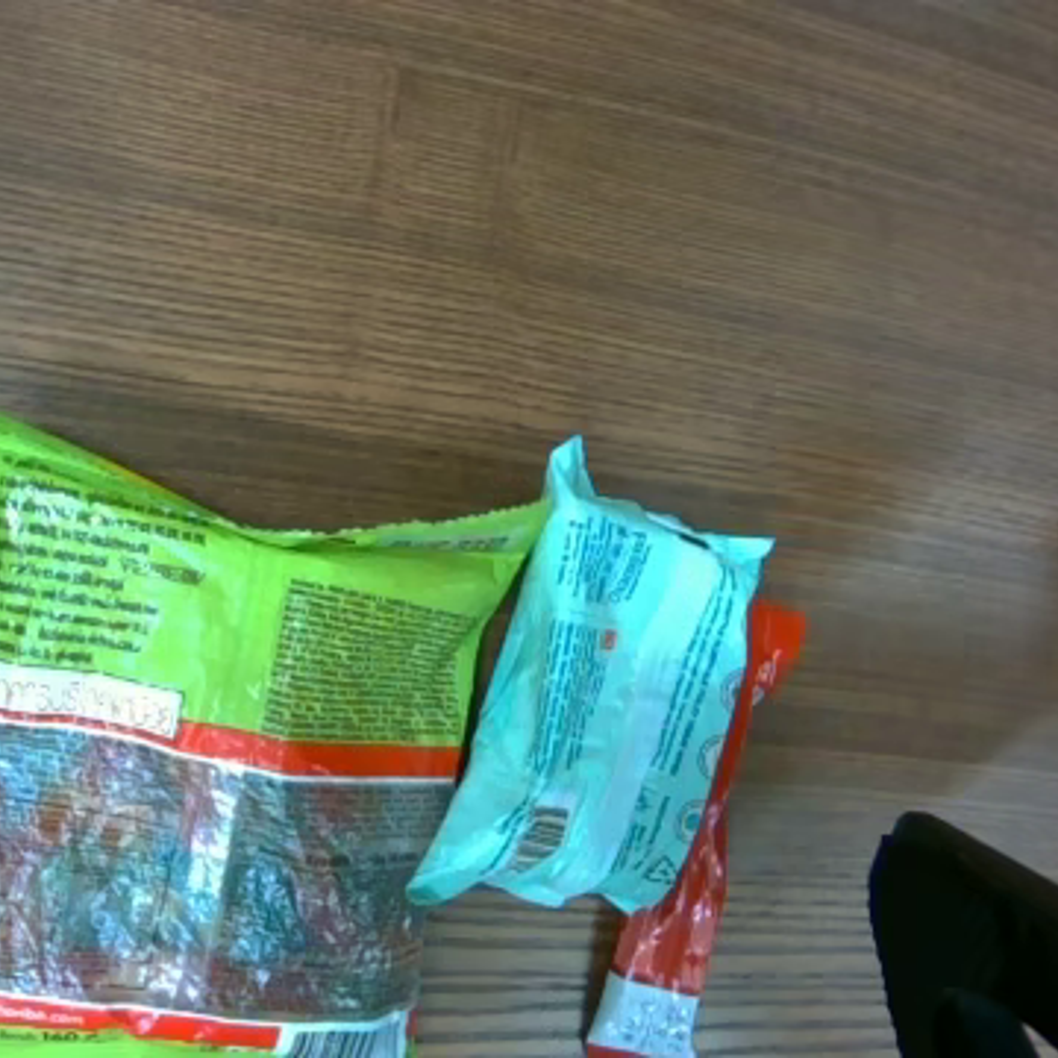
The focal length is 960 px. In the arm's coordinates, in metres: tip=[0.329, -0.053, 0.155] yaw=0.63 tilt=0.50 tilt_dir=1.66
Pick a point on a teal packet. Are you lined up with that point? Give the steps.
Teal packet: pixel (571, 821)
Going straight down, the gripper lands at: (245, 651)
Offset right in the image: about 0.083 m
Offset up in the image: about -0.047 m
Image right, in the arm's axes = (cos(yaw), sin(yaw)) = (cos(0.63), sin(0.63)) = (0.808, 0.589)
Image up, in the arm's axes = (-sin(yaw), cos(yaw)) = (-0.589, 0.808)
Move = offset right * image right + offset up * image up = 0.083 * (0.808, 0.589) + (-0.047) * (-0.589, 0.808) = (0.095, 0.011) m
Target = tip + move = (0.329, -0.053) + (0.095, 0.011) = (0.424, -0.042) m
Length of the move = sqrt(0.095^2 + 0.011^2) = 0.096 m
Lined up (within 0.02 m)? 0.096 >= 0.02, so no
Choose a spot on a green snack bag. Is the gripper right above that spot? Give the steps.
Green snack bag: pixel (213, 692)
Going straight down, the gripper lands at: (245, 651)
Offset right in the image: about -0.008 m
Offset up in the image: about -0.011 m
Image right, in the arm's axes = (cos(yaw), sin(yaw)) = (cos(0.63), sin(0.63)) = (0.808, 0.589)
Image up, in the arm's axes = (-sin(yaw), cos(yaw)) = (-0.589, 0.808)
Move = offset right * image right + offset up * image up = -0.008 * (0.808, 0.589) + (-0.011) * (-0.589, 0.808) = (0.000, -0.014) m
Target = tip + move = (0.329, -0.053) + (0.000, -0.014) = (0.329, -0.067) m
Length of the move = sqrt(0.000^2 + (-0.014)^2) = 0.014 m
Lined up (within 0.02 m)? 0.014 < 0.02, so yes
